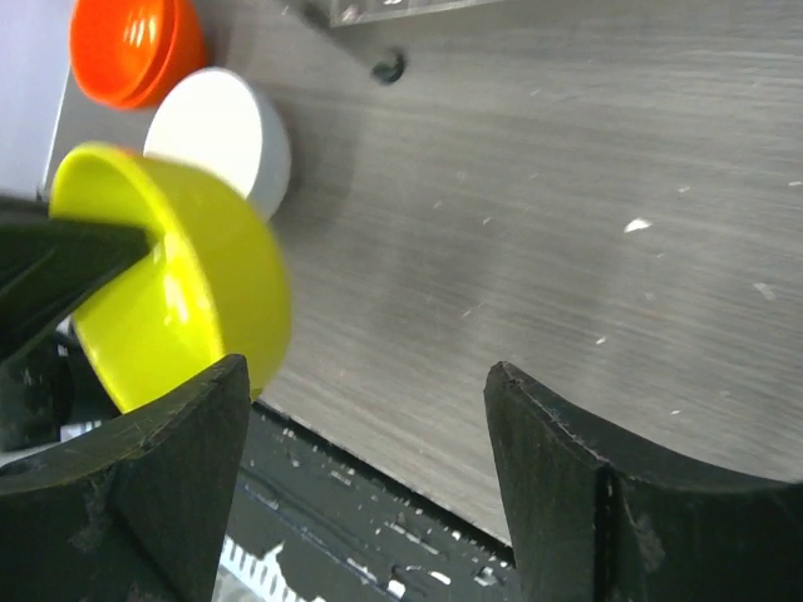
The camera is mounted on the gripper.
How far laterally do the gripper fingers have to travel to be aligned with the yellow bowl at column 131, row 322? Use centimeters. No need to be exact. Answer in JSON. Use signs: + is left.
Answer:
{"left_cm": 10}
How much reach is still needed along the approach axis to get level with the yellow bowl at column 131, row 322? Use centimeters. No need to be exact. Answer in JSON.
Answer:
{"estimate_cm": 6}
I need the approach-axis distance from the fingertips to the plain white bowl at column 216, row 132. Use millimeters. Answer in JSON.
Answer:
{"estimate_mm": 240}
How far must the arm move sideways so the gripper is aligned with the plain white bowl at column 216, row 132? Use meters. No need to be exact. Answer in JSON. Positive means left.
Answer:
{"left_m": 0.10}
